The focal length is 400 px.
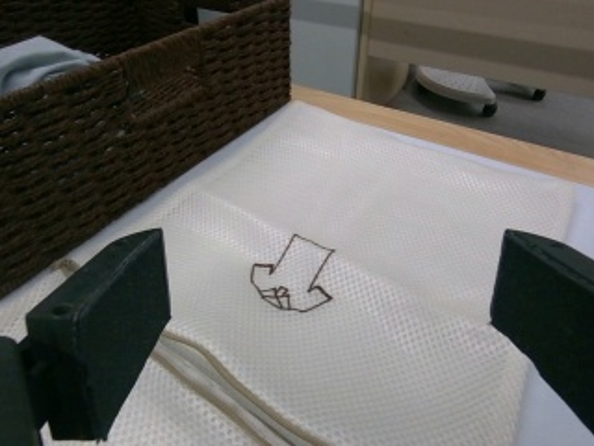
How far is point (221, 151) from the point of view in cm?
40.9

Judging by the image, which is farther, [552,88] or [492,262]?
[552,88]

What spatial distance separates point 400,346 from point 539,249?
17.2cm

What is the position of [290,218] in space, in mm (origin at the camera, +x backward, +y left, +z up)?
(-330, 5, 4)

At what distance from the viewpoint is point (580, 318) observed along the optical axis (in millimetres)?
73

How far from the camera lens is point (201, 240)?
312mm

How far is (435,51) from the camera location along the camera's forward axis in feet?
4.360

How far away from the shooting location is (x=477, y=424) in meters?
0.206

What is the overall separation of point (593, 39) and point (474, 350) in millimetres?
1264

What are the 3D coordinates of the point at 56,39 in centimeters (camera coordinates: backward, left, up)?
(-47.9, 28.9, 22.0)

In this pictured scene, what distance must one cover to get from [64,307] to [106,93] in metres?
0.262

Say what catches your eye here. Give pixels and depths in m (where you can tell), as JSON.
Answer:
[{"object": "cream mesh drawstring bag", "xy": [385, 307]}, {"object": "crumpled pale blue-grey cloth", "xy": [4, 64], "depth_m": 0.329}, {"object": "dark brown wicker basket", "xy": [88, 140], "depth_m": 0.286}]

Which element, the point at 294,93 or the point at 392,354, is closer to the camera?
the point at 392,354

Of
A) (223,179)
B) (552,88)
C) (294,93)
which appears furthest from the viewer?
(552,88)

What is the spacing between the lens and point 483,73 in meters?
1.290

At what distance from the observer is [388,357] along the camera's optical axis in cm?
23.6

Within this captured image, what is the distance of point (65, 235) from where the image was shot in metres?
0.295

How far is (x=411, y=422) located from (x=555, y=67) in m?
1.328
